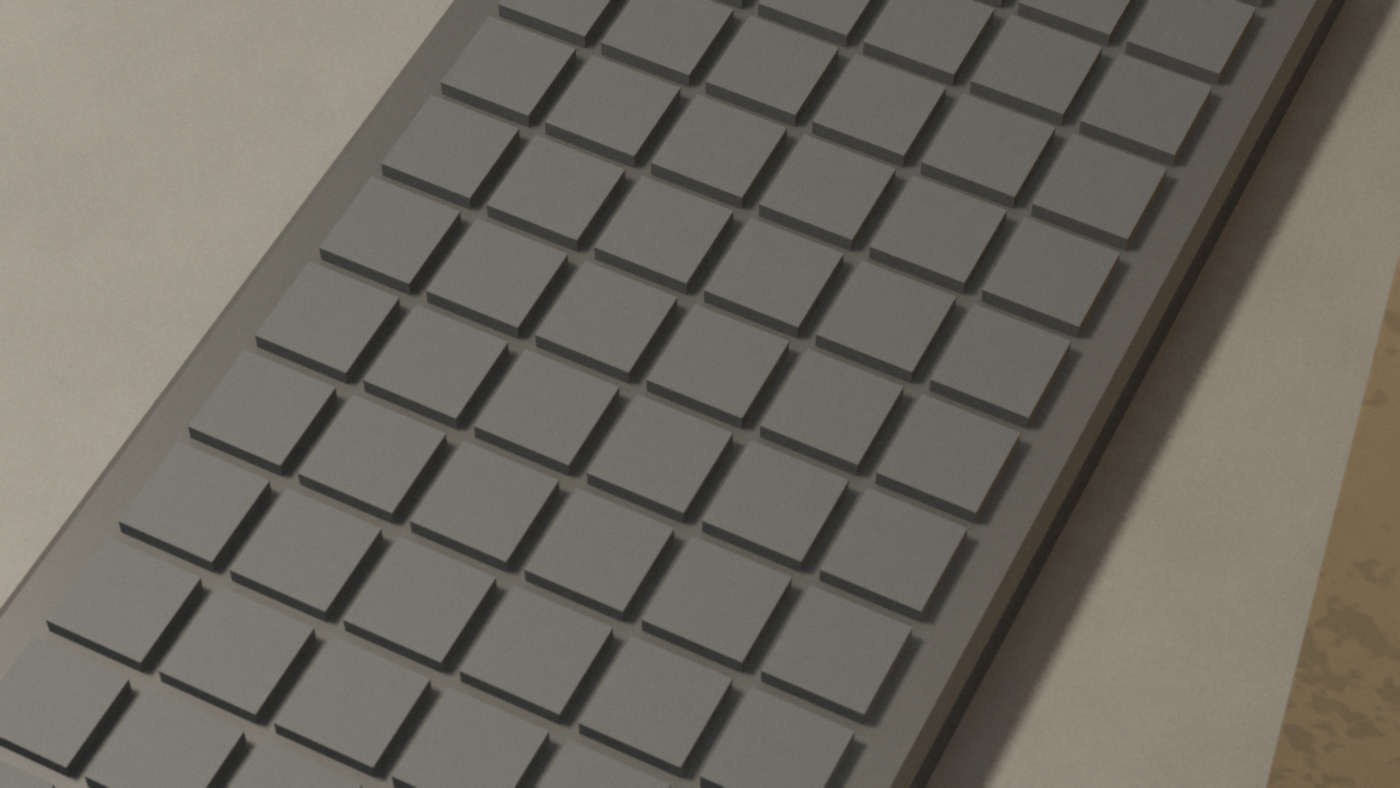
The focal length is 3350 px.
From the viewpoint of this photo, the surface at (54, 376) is 524 mm away.
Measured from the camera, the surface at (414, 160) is 527 mm away.
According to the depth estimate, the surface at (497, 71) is 538 mm from the camera.
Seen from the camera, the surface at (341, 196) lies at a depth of 527 mm.
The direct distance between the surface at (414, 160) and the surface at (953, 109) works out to 86 mm.
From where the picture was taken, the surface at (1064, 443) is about 497 mm away.
